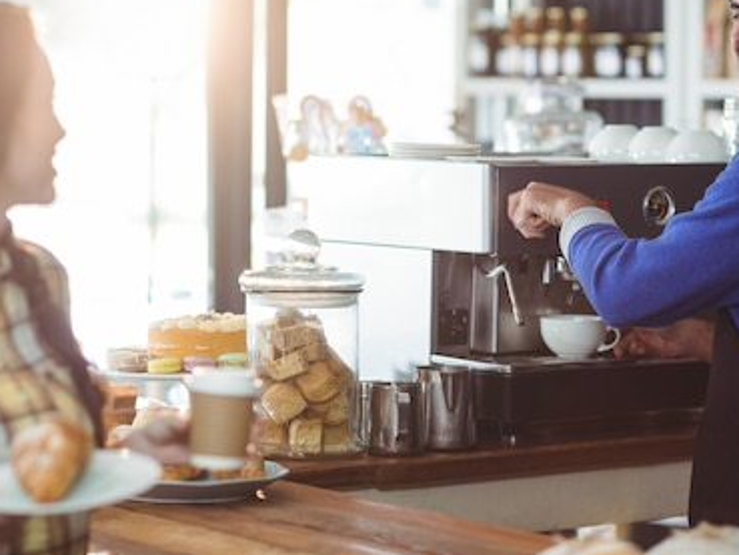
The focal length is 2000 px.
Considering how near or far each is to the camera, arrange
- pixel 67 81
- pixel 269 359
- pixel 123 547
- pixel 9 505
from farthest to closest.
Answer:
pixel 67 81 → pixel 269 359 → pixel 123 547 → pixel 9 505

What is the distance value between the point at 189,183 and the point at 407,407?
15.5ft

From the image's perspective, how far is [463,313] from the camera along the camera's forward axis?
371cm

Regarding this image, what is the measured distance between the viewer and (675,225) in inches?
117

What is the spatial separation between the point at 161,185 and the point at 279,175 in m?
1.35

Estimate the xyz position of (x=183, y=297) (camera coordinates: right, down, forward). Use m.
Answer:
(-0.52, 0.06, 5.61)

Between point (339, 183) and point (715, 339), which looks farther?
point (339, 183)

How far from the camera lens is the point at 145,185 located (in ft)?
26.5

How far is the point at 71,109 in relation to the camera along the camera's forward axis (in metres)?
7.65

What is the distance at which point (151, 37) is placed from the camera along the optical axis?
7761 mm

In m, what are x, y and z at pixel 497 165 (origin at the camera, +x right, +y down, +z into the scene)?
(0.23, -0.20, 3.54)

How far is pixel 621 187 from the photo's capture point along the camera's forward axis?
3726 mm

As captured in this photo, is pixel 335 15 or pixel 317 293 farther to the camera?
pixel 335 15

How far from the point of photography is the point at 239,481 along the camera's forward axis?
9.40 ft

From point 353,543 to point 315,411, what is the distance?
30.7 inches

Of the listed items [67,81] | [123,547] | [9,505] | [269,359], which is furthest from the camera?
[67,81]

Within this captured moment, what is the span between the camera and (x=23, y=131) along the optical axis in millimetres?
1995

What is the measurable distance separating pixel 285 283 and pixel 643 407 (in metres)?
0.80

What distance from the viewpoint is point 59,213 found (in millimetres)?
8220

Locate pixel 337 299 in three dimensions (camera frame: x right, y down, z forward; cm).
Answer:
(-5, 4, 344)

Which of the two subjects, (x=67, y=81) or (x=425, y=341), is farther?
(x=67, y=81)

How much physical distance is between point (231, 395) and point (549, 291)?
1676 millimetres

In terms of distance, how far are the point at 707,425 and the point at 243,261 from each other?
12.3 ft
